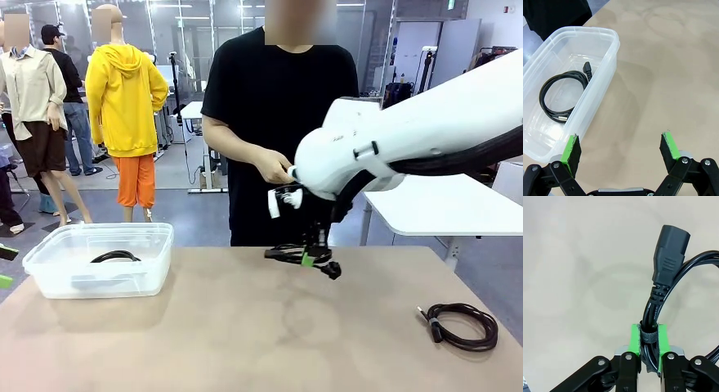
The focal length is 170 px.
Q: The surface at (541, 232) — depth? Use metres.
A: 0.270 metres
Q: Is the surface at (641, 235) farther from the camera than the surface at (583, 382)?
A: yep
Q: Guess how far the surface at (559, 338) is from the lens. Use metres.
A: 0.315 metres
